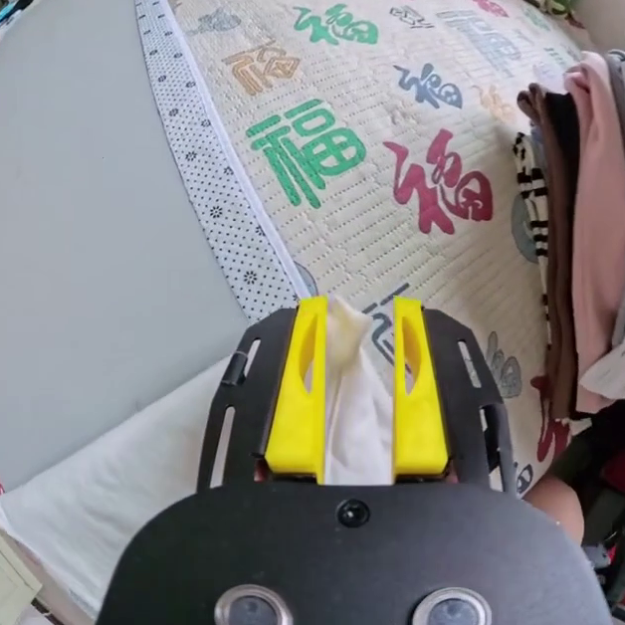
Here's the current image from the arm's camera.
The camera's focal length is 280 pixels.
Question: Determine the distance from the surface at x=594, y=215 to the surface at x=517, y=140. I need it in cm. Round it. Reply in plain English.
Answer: Close to 14 centimeters.

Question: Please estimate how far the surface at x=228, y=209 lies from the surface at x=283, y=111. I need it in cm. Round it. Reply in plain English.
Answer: Close to 12 centimeters.

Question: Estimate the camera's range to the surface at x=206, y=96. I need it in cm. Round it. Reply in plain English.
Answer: It's 23 centimeters away.

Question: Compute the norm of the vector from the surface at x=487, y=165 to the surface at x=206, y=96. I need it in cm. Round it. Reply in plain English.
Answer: Estimated: 33 centimeters.

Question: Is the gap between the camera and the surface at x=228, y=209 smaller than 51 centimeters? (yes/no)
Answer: yes

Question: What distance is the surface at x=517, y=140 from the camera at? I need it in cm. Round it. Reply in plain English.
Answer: 25 centimeters or so.

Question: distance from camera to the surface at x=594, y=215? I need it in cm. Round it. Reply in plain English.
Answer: It's about 18 centimeters away.

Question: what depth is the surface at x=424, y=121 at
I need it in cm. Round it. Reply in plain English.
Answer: 25 centimeters, roughly.

